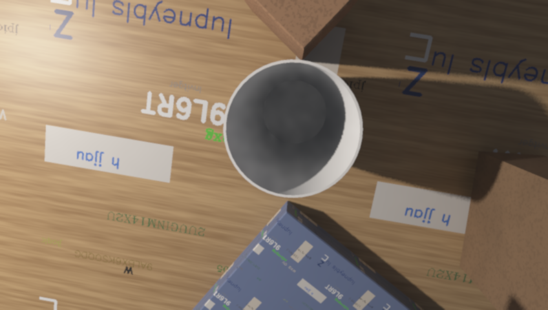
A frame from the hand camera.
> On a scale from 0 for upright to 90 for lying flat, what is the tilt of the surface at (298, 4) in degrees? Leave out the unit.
90
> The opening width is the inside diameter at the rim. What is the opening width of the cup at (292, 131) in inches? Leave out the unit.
2.7
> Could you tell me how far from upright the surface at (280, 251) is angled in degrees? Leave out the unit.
90
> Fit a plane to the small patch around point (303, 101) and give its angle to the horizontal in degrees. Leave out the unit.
0
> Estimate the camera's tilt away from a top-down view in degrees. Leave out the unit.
12
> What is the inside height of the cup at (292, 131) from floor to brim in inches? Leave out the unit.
4.1
